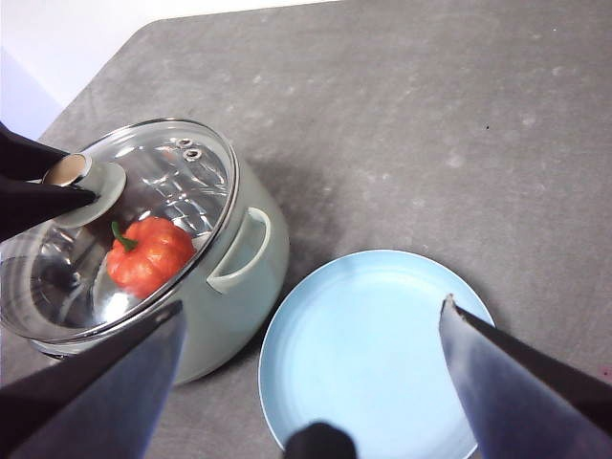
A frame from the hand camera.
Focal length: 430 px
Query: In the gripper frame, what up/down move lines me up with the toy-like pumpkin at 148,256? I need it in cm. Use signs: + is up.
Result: -9.0
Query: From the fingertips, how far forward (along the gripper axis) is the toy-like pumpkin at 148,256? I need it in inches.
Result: 9.2
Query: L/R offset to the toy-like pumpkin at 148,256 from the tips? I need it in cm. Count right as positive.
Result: -14.6
